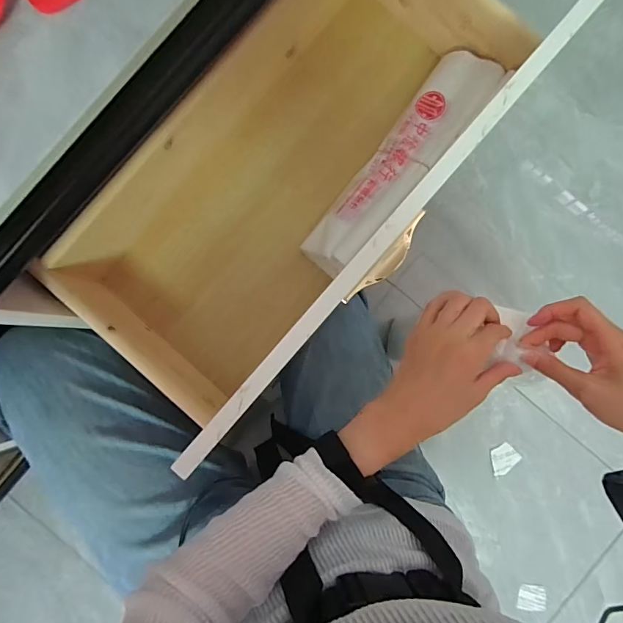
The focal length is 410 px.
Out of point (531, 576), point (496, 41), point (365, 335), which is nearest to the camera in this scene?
point (496, 41)

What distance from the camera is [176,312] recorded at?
51.3 cm

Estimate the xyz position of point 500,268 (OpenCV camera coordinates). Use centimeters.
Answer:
(35.4, -7.9, 77.2)

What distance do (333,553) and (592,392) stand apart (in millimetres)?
254

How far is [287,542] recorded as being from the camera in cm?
30.7

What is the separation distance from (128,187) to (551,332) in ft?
1.43

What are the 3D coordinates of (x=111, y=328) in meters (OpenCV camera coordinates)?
(-0.199, 0.018, 0.416)

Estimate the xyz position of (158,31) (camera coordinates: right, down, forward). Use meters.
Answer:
(-0.095, -0.174, 0.268)

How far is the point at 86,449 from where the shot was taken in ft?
1.48

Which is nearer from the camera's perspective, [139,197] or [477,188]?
[139,197]

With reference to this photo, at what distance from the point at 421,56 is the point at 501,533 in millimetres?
792

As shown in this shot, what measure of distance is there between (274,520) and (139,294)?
33.0cm

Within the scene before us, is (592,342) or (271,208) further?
(271,208)

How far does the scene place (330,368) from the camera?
55.1 cm

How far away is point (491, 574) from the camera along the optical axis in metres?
0.73

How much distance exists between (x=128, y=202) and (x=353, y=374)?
13.16 inches

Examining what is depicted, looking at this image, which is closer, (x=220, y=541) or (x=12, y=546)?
(x=220, y=541)

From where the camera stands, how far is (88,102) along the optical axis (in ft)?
0.87

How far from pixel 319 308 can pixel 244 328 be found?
0.699 feet

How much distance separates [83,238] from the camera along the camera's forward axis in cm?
42.7

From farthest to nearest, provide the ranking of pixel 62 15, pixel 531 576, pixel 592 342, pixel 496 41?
pixel 531 576 → pixel 496 41 → pixel 592 342 → pixel 62 15

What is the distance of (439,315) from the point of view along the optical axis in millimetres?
363

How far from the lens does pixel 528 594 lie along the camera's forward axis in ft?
2.41
